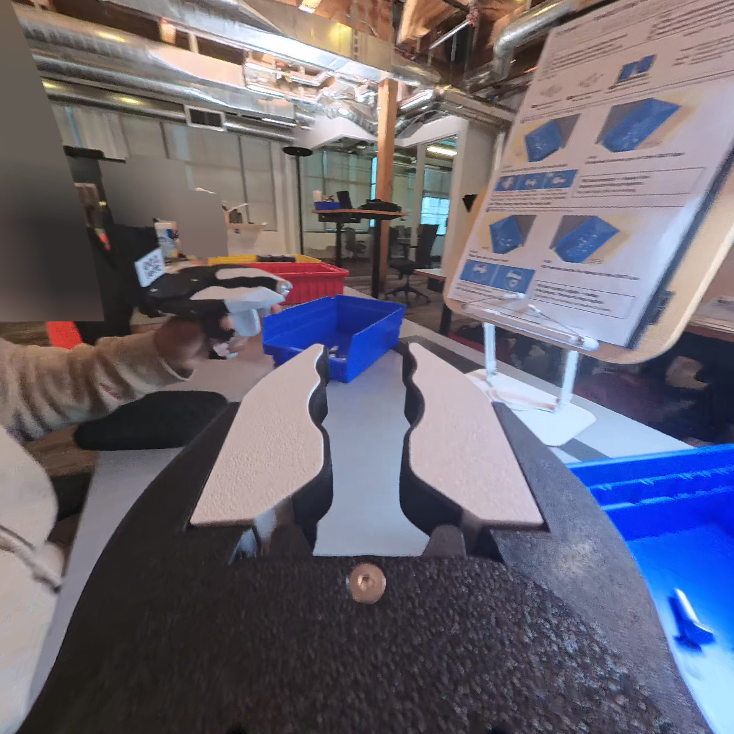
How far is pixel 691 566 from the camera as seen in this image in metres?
0.292

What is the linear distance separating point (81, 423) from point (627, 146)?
31.47 inches

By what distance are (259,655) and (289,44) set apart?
4415 millimetres

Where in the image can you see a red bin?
[309,274]

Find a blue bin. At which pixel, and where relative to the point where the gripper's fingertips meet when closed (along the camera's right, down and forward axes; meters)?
(655, 516), offset (0.287, 0.156, 0.162)

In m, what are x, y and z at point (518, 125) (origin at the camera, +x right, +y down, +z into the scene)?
(0.251, -0.400, 0.509)

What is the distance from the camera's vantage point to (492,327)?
0.571 meters

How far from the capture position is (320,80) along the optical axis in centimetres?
476.6

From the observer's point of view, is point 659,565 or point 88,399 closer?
point 659,565

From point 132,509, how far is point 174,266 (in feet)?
5.121

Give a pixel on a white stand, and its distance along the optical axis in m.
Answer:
[551, 424], 0.495 m

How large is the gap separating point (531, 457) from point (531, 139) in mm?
605

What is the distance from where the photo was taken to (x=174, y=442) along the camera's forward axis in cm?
40.8

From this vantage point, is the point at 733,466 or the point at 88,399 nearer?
the point at 733,466

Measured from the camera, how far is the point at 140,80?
423.0 centimetres

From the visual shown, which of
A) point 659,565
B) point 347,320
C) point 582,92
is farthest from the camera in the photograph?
point 347,320

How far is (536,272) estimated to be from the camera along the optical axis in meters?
0.462

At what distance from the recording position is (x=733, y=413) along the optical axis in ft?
4.980

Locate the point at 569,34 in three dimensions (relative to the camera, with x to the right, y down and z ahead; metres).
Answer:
(0.305, -0.501, 0.465)

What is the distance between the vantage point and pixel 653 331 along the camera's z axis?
1.164 ft

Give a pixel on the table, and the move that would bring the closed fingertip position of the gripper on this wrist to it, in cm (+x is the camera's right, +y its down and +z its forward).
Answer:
(357,456), offset (-1.2, 12.8, 26.8)
